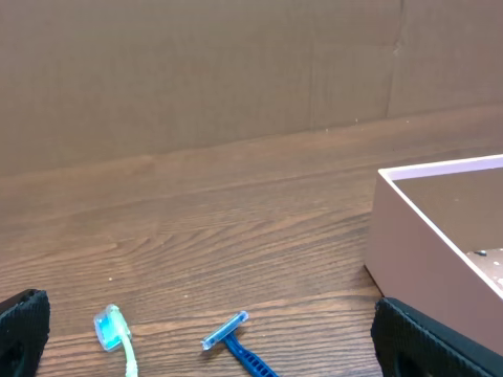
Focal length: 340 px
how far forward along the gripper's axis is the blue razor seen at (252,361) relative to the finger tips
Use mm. Around 98 mm to go.
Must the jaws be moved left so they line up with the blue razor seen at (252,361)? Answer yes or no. no
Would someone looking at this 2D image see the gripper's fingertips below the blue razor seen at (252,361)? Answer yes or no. No.
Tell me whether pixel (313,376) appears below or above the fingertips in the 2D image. In the 2D image, pixel (313,376) is below the fingertips.
